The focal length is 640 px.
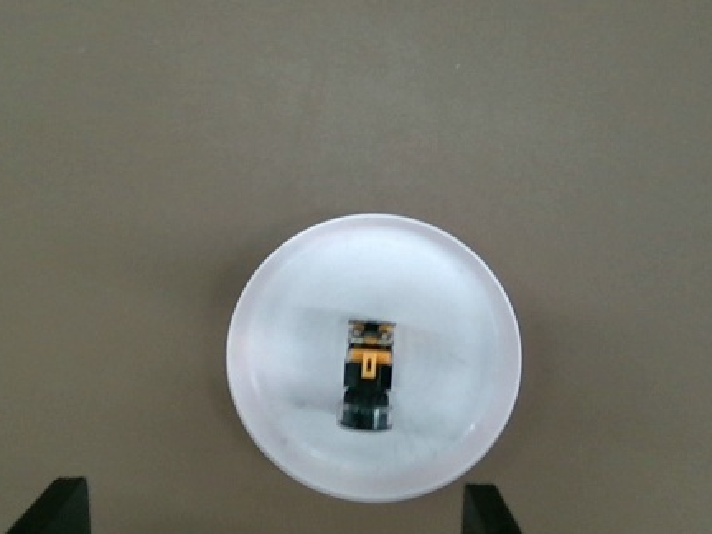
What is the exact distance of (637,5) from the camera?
0.396 m

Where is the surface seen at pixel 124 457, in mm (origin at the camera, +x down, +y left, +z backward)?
(132, 160, -433)

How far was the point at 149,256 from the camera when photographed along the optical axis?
41.8cm

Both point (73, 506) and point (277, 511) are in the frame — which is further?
point (277, 511)

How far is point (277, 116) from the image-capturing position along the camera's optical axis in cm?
40.7

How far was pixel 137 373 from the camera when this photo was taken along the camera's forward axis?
1.398 ft

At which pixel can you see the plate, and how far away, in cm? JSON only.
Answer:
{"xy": [287, 281], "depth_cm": 40.8}

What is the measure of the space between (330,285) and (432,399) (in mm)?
100

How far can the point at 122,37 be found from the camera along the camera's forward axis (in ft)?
1.322

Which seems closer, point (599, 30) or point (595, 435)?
point (599, 30)

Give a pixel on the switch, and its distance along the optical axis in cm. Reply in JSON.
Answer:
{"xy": [368, 371], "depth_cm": 38.8}

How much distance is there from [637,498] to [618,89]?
265 millimetres

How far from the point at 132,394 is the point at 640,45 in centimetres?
39.7

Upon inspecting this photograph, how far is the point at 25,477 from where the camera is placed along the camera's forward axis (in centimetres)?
43.5

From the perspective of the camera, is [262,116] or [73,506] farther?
[262,116]

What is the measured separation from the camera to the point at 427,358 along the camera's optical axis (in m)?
0.416

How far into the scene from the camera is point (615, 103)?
1.319 feet

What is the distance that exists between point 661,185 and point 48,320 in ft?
1.346

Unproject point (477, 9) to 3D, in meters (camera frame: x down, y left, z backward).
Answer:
(-0.160, -0.075, -0.398)
